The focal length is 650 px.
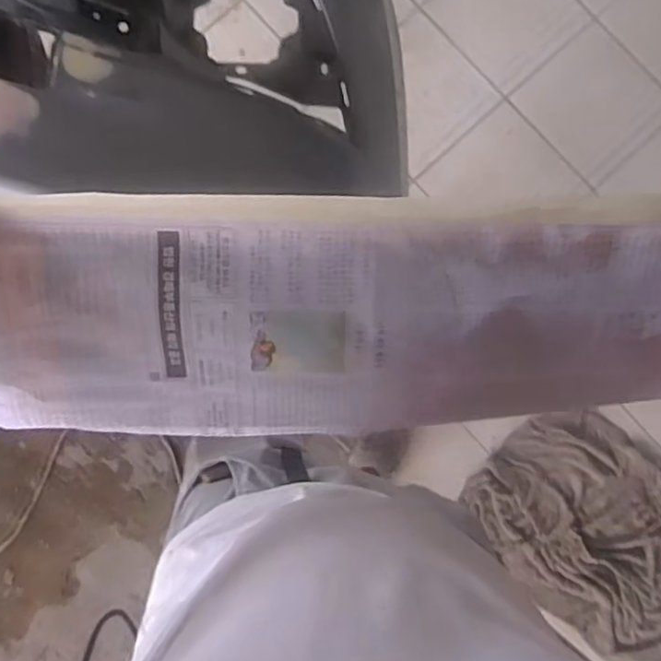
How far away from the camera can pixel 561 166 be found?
1564 mm

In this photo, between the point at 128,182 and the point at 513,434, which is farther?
the point at 513,434

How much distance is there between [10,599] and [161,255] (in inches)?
55.30

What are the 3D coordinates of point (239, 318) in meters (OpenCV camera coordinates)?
(-0.062, -0.009, 0.439)

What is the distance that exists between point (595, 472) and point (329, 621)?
4.462 ft

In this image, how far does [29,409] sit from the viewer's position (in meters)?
0.466

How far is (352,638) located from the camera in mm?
326

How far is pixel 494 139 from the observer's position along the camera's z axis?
5.026 ft

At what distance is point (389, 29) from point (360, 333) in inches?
23.02

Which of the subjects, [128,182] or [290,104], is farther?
[290,104]

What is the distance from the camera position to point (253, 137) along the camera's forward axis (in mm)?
675

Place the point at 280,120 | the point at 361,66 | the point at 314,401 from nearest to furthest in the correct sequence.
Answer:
the point at 314,401 → the point at 280,120 → the point at 361,66

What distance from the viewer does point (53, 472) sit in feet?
4.907

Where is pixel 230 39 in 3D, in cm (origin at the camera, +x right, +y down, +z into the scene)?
(-24.5, -71.0, 155.2)

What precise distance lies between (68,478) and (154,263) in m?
1.235

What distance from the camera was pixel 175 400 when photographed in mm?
476

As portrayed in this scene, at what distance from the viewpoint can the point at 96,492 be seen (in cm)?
149.9

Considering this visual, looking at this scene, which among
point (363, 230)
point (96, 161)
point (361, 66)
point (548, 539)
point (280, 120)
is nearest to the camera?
point (363, 230)

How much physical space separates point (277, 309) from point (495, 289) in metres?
0.150

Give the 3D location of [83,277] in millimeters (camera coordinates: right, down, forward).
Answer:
(-163, -36, 424)

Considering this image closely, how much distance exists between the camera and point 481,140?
152.6cm

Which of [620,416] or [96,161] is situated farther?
[620,416]

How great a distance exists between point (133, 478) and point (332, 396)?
1.156m
